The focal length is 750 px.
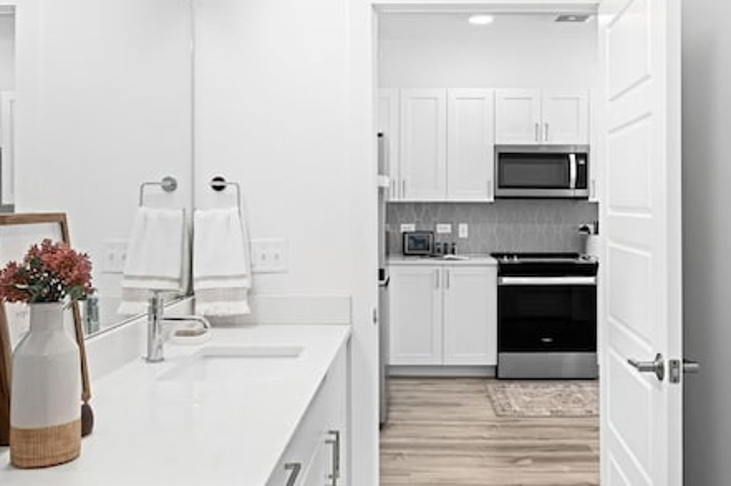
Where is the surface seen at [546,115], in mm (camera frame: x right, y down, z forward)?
(1346, -950, 5499)

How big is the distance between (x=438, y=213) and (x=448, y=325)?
0.99 metres

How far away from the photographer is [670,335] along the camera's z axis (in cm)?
172

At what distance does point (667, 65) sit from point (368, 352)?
1.48m

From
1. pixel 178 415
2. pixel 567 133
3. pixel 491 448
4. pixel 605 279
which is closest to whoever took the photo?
pixel 178 415

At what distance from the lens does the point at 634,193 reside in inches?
79.1

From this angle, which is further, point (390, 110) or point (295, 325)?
point (390, 110)

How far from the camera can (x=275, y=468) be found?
1.35 m

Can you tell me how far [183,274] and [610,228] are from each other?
1.45m

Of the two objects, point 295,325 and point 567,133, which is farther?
point 567,133

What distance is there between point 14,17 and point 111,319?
86 centimetres

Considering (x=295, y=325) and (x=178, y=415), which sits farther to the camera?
(x=295, y=325)

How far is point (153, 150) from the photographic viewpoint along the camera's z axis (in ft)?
7.84

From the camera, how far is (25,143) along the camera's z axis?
1677 mm

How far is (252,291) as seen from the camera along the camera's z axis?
2.77m

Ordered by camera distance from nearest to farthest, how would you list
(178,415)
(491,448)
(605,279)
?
(178,415), (605,279), (491,448)

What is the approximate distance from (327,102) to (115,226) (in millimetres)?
896

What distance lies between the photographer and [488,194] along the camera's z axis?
5588mm

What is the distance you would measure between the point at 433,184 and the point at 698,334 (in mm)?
3582

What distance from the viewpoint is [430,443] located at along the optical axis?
407 centimetres

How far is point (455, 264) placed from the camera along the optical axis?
17.7 ft

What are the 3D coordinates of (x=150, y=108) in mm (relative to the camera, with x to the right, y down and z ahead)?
(-659, -414, 2345)

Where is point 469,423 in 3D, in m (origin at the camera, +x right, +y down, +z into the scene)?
(0.61, 1.05, 4.42)
